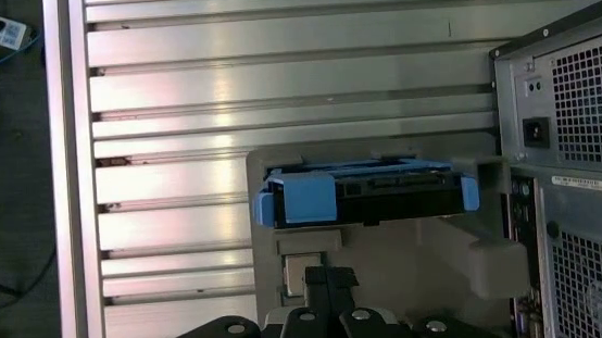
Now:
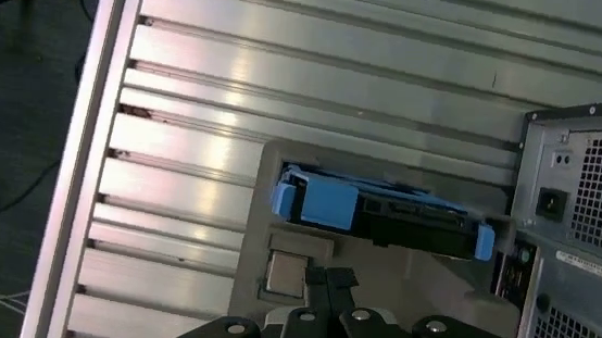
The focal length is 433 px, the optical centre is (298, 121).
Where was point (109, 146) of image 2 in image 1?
[97, 202]
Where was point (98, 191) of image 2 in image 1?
[100, 249]
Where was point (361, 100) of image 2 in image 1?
[327, 86]
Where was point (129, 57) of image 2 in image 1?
[92, 111]
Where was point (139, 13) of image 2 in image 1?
[89, 66]
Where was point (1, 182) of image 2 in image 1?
[19, 264]
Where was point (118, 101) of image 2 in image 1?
[94, 157]
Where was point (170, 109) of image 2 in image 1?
[146, 149]
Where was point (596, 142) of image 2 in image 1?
[559, 62]
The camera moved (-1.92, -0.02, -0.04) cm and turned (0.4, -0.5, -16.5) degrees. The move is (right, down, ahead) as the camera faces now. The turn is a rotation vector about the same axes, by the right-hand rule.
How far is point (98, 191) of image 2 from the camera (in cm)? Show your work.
In image 1: (100, 249)
Lens distortion: small
Without the rotation = (100, 249) rotated by (-0.4, 0.5, 16.5) degrees = (76, 191)
Shift in x = 76 - 98 = -22 px
Pixels from centre = 76 - 298 = -222 px
Depth = (focal length * move right - pixels from centre * move ahead) / shift = (433 * (-1.92) - (-222) * (-0.04)) / (-22) = (-831.36 - 8.88) / (-22) = -840.24 / (-22) = 38.2 cm
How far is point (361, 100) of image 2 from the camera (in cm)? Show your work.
In image 1: (327, 86)
Lens distortion: small
Without the rotation = (327, 86) rotated by (-0.4, 0.5, 16.5) degrees = (339, 99)
Shift in x = 339 - 361 = -22 px
Pixels from centre = 339 - 298 = 41 px
Depth = (focal length * move right - pixels from centre * move ahead) / shift = (433 * (-1.92) - 41 * (-0.04)) / (-22) = (-831.36 - (-1.64)) / (-22) = -829.72 / (-22) = 37.7 cm
